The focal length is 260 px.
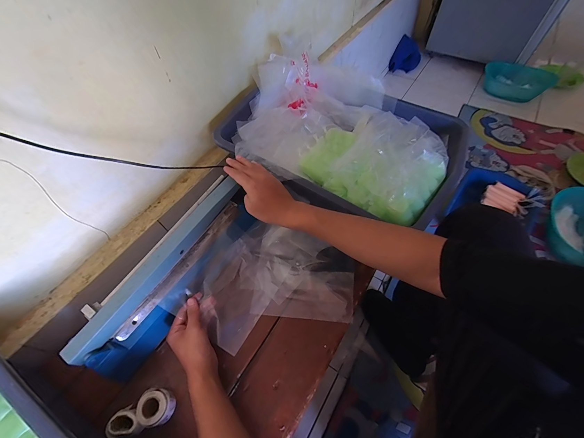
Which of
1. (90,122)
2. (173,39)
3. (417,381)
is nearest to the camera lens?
(90,122)

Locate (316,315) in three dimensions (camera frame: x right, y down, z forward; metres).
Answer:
(0.046, 0.186, 0.498)

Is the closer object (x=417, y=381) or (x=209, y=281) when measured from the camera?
(x=209, y=281)

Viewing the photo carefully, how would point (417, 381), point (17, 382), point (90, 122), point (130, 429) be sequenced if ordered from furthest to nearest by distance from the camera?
1. point (417, 381)
2. point (90, 122)
3. point (130, 429)
4. point (17, 382)

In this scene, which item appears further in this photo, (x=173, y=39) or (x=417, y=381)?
(x=417, y=381)

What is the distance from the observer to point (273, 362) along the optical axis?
0.455 m

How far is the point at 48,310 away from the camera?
1.536 feet

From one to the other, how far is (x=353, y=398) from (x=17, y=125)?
0.842m

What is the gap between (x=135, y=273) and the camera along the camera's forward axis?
0.411m

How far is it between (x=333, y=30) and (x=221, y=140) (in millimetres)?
713

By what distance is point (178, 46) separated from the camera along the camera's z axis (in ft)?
1.603

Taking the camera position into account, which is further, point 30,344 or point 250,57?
point 250,57

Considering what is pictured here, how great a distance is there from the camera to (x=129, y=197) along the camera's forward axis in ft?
1.779

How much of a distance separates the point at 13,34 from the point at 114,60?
11.8cm

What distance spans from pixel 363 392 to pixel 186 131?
77.3cm

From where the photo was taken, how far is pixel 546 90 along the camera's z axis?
4.141 ft

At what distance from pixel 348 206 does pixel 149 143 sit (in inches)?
16.49

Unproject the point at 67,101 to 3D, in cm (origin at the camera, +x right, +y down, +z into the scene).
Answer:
(-34.1, -17.8, 39.1)

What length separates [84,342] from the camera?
0.364 m

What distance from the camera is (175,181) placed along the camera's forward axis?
620 mm

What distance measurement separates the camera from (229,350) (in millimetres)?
464

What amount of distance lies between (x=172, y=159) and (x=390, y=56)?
53.66 inches

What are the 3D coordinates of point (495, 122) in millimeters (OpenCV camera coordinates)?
(973, -464, 1236)
